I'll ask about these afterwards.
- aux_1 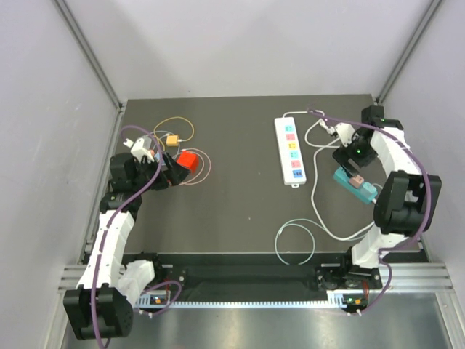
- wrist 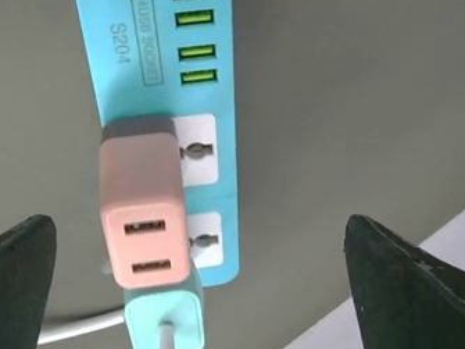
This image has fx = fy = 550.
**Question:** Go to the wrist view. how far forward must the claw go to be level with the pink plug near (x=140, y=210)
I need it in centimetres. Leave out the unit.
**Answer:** 1.1

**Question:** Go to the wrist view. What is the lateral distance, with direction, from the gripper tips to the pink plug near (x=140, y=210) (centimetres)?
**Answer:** left by 1.8

